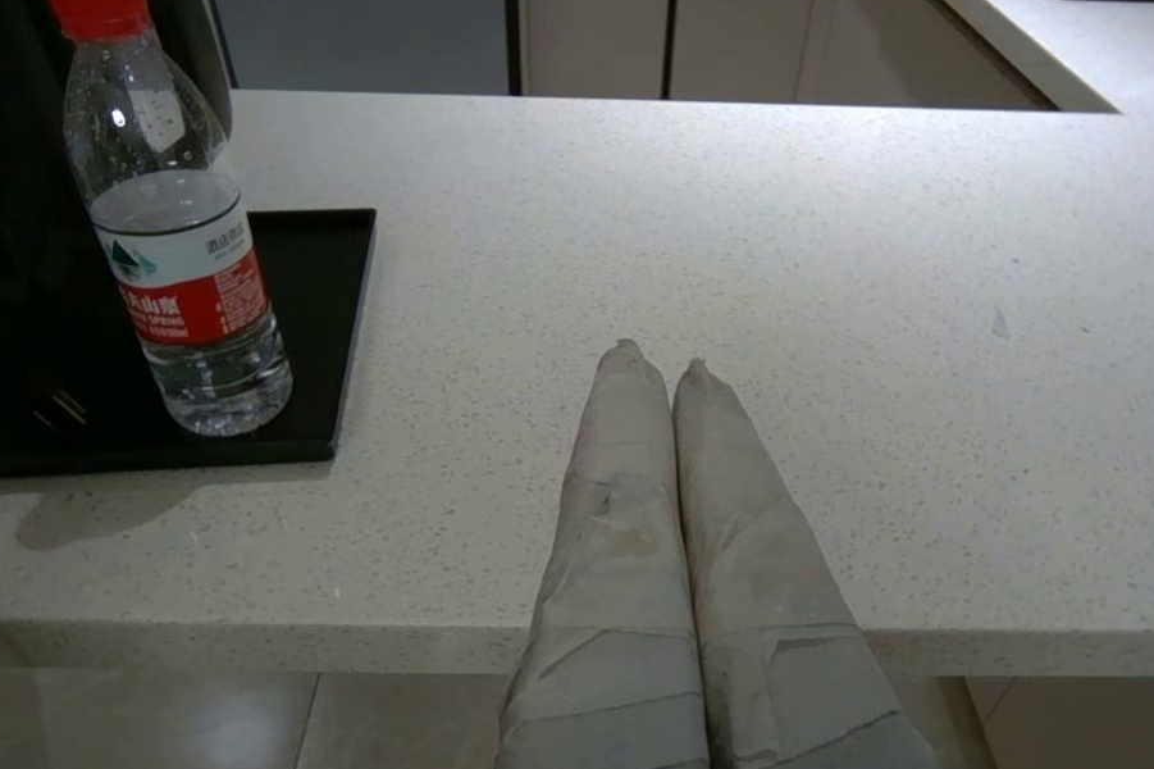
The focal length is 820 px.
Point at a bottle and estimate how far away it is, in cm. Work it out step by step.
Location: (153, 172)
Edges: (94, 226), (237, 183)
Apparent size = sqrt((237 - 94)^2 + (226 - 183)^2) = 149 px
Real size ≈ 6.2 cm
Depth = focal length * real size / apparent size = 820 * 6.2 / 149 = 34.1 cm
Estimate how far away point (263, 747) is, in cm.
116.6
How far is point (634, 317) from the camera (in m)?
0.503
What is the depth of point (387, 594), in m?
0.352
